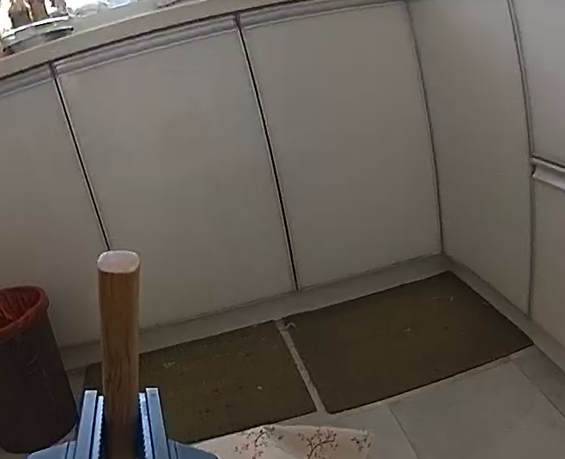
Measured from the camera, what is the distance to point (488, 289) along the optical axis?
1206mm

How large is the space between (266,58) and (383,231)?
0.49 metres

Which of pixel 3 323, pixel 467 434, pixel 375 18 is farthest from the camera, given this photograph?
pixel 375 18

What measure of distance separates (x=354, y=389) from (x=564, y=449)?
44.6 cm

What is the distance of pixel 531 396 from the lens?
2.958 feet

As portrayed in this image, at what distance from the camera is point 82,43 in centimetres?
97.8

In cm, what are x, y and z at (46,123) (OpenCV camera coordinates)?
(-47.9, -23.0, 101.5)

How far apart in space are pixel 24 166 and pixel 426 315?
3.190 feet

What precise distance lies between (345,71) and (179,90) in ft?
1.21

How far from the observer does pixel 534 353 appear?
102.0 centimetres

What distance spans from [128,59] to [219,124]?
234 mm

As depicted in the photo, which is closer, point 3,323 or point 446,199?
point 3,323

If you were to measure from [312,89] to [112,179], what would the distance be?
47.9 centimetres

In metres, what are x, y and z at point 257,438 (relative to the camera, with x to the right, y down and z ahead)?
(-0.020, 0.225, 0.547)

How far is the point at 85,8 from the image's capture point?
58.62 inches

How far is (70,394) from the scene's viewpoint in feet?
3.39

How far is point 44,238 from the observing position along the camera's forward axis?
1087mm

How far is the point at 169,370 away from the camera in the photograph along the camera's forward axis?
3.870 feet

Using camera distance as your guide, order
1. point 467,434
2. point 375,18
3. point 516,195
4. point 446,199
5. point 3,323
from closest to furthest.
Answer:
point 467,434, point 516,195, point 3,323, point 375,18, point 446,199

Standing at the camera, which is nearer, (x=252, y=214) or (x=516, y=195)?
(x=516, y=195)

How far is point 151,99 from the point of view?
1.06 m

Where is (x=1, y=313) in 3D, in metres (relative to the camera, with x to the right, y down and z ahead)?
(-0.609, 0.182, 1.032)
